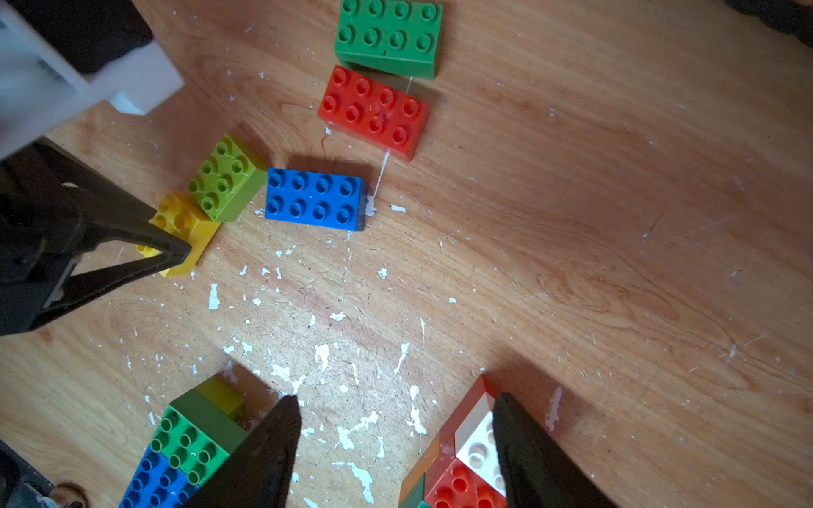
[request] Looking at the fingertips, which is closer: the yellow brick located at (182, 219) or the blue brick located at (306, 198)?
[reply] the blue brick
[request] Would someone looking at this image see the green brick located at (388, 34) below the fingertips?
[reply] no
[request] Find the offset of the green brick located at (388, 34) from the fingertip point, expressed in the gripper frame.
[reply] left: 0.8 cm, up: 11.9 cm, forward: 14.8 cm
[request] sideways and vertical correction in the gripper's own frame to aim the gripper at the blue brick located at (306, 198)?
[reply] left: 6.3 cm, up: 3.1 cm
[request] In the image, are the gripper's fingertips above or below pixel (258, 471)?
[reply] above
